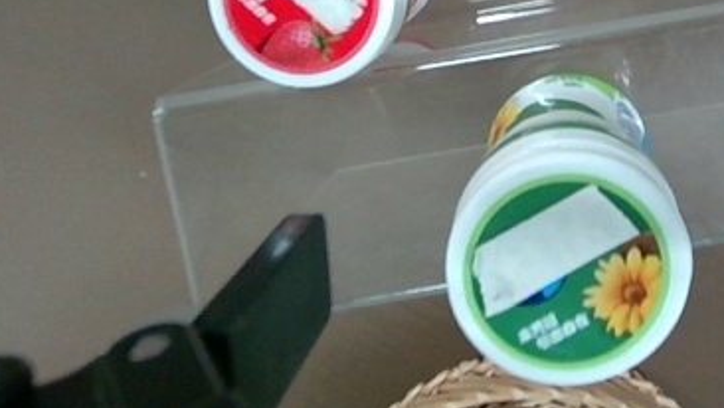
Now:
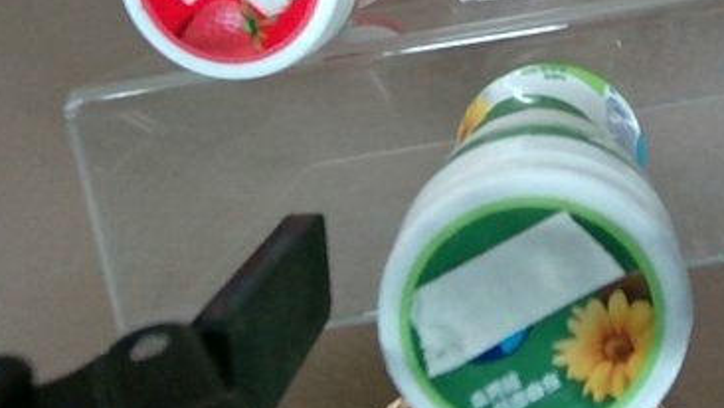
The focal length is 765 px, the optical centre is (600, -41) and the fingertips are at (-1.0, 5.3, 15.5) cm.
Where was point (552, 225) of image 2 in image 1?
[584, 195]
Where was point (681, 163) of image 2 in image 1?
[679, 159]
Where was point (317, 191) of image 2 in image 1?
[366, 184]
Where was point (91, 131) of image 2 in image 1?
[175, 134]
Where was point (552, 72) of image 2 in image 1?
[571, 80]
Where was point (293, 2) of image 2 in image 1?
[355, 23]
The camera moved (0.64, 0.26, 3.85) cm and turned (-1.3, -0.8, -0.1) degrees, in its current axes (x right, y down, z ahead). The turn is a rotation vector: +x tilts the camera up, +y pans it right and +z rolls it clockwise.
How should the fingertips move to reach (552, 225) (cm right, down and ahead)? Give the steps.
In image 1: (584, 195)
Lens distortion: small
Corrected for the turn = (584, 195) rotated by (1.3, 0.8, 0.1) degrees = (594, 176)
Disparity in y = 176 - 225 = -49 px
Pixels from centre = 176 - (-41) = 217 px
Depth = (focal length × move down - pixels from centre × move ahead) / disparity = (765 × 0.26 - 217 × 3.85) / (-49) = (198.9 - 835.45) / (-49) = -636.55 / (-49) = 13.0 cm
Right of the camera = (x - centre x) × depth / focal length = (552 - 600) × 13.0 / 765 = -0.8 cm
Down from the camera = (y - centre y) × depth / focal length = (225 - (-41)) × 13.0 / 765 = 4.5 cm
From the fingertips = (right, down, depth) - fingertips = (-0.8, 4.5, 13.0) - (-1.0, 5.3, 15.5) = (0.2, -0.8, -2.5) cm
Is that point where the fingertips would close? maybe
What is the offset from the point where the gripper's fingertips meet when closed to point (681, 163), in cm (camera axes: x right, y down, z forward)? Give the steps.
In image 1: (679, 159)
Lens distortion: small
Corrected for the turn = (679, 159) rotated by (1.3, 0.8, 0.1) degrees = (689, 141)
Disparity in y = 141 - 163 = -22 px
Pixels from centre = 141 - (-41) = 182 px
Depth = (focal length × move down - pixels from centre × move ahead) / disparity = (765 × 0.26 - 182 × 3.85) / (-22) = (198.9 - 700.7) / (-22) = -501.8 / (-22) = 22.8 cm
Right of the camera = (x - centre x) × depth / focal length = (681 - 600) × 22.8 / 765 = 2.4 cm
Down from the camera = (y - centre y) × depth / focal length = (163 - (-41)) × 22.8 / 765 = 6.1 cm
From the fingertips = (right, down, depth) - fingertips = (2.4, 6.1, 22.8) - (-1.0, 5.3, 15.5) = (3.4, 0.8, 7.3) cm
Is that point where the fingertips would close? no
